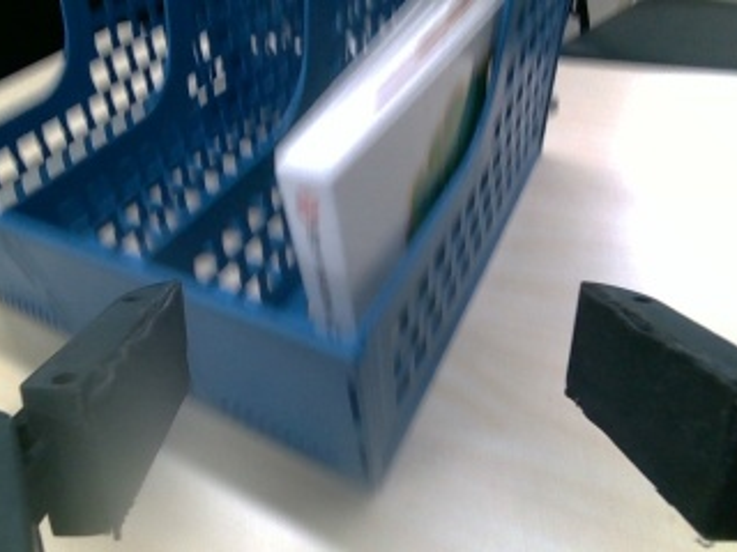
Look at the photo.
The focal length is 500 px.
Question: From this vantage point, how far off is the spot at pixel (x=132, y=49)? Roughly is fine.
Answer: 315 mm.

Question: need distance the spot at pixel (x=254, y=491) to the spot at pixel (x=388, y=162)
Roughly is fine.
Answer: 137 mm.

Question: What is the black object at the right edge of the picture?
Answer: A gripper finger

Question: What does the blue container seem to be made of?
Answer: It seems to be made of plastic.

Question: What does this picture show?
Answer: A blurry close view shows a blue basket with holes in its sides holding a white book or box, on a pale surface, with two dark gripper fingers in front.

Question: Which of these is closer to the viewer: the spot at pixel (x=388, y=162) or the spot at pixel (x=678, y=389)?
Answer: The spot at pixel (x=678, y=389).

